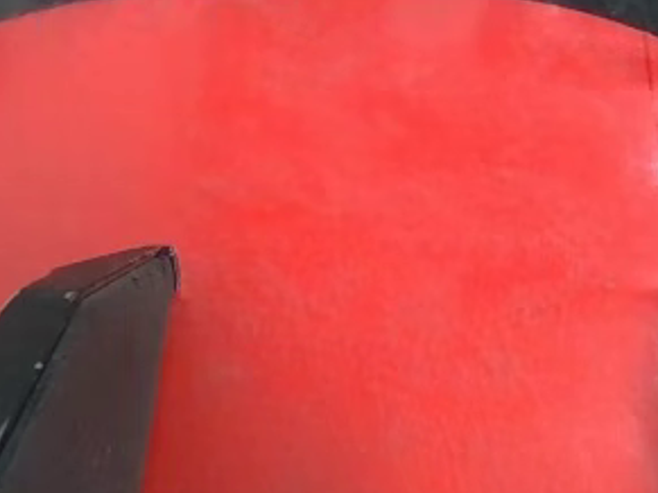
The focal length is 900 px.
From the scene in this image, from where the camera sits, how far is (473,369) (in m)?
0.102

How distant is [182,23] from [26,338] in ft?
0.236

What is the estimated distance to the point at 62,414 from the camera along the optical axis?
7.0 cm

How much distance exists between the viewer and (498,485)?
3.73 inches

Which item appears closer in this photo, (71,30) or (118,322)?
(118,322)

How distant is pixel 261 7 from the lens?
134 millimetres

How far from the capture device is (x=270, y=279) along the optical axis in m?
0.109

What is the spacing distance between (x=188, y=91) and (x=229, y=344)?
1.57 inches

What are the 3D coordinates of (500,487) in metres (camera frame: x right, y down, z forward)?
(0.018, 0.026, 0.094)

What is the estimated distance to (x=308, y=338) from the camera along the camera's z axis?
0.105 metres

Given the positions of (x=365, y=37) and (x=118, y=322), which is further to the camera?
(x=365, y=37)

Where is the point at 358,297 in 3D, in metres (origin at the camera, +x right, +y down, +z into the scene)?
(0.004, 0.006, 0.108)

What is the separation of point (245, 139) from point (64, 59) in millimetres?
30

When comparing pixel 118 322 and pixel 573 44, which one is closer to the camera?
pixel 118 322

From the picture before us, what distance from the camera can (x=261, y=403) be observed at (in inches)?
3.98

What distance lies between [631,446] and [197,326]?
0.051 meters

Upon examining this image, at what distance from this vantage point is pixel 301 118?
0.123 metres

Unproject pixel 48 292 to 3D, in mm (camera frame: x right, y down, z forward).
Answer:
(-24, 4, 80)

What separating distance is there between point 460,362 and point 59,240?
0.052 meters

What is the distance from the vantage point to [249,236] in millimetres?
113

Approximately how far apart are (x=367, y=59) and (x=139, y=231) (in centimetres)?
4.2
